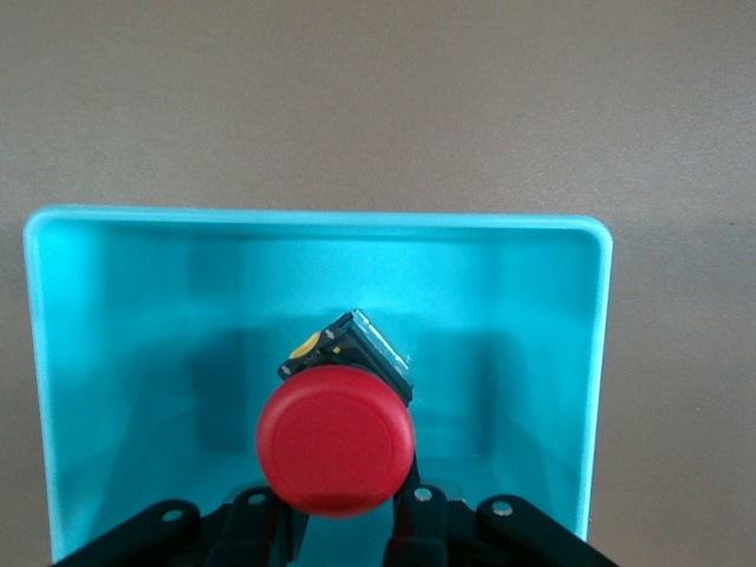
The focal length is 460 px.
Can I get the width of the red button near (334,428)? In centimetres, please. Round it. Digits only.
4
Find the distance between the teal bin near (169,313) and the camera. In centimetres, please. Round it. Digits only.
17
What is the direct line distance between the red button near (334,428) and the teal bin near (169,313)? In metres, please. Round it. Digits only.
0.10
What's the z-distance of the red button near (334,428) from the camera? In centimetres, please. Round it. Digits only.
11
